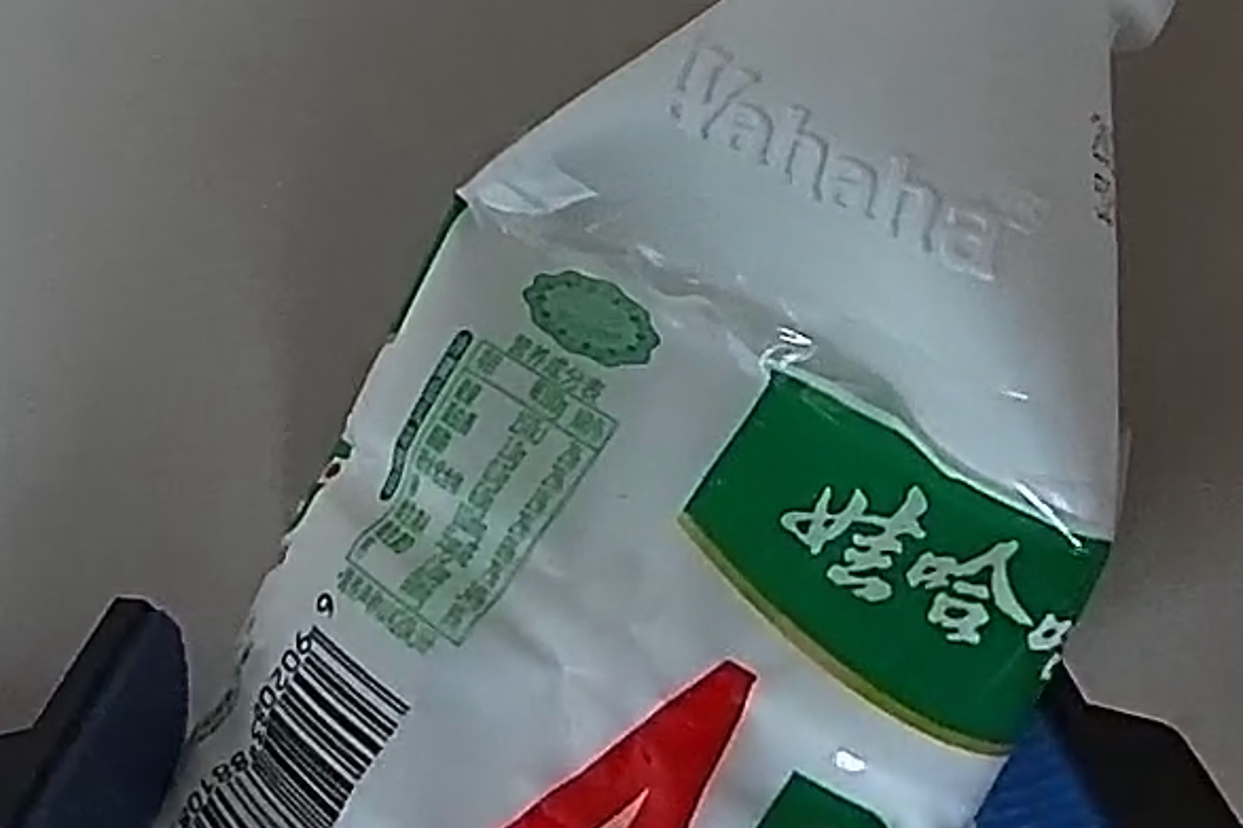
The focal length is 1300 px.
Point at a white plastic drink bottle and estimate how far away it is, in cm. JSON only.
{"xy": [678, 587], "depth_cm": 8.8}
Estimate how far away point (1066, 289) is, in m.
0.086
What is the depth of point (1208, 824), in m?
0.080
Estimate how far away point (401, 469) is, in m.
0.096
